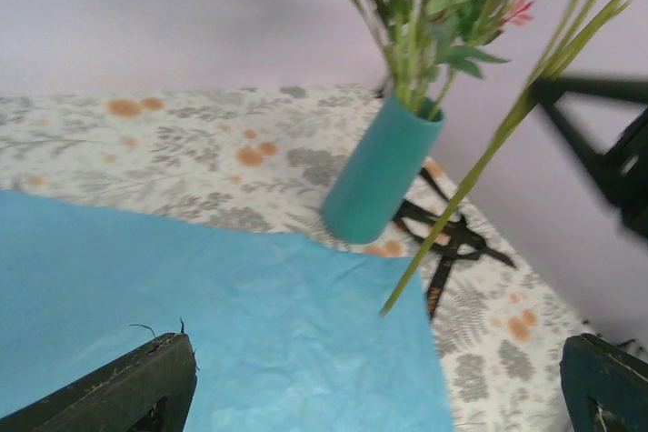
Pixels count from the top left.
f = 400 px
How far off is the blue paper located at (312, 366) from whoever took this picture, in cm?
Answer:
Approximately 42.5 centimeters.
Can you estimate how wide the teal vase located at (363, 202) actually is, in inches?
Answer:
About 3.2 inches, judging by the image.
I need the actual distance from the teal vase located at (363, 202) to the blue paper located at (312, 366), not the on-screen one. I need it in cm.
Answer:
20.6 centimeters
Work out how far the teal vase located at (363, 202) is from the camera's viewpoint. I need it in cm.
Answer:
Roughly 51.1 centimeters from the viewpoint.
